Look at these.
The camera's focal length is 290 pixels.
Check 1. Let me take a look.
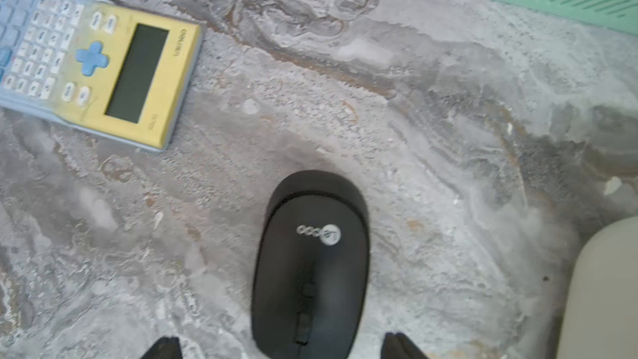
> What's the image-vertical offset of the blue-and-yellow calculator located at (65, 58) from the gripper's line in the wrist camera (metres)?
0.068 m up
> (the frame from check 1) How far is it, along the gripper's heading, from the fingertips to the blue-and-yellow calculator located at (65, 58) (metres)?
0.132 m
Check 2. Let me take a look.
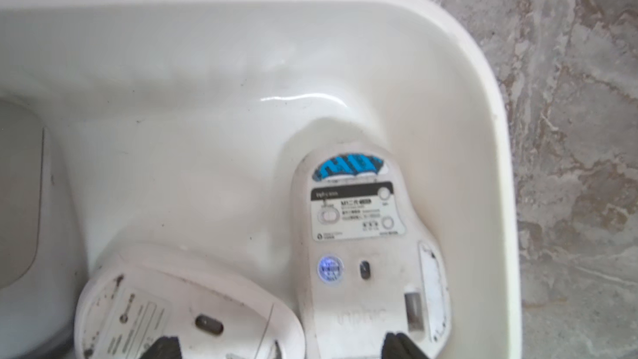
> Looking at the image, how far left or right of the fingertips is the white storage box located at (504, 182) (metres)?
0.076 m to the right
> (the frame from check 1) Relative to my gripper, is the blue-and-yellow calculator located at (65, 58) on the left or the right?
Left
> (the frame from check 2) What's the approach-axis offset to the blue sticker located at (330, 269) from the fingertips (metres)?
0.035 m
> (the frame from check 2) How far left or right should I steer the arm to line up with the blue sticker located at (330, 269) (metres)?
0.021 m to the right
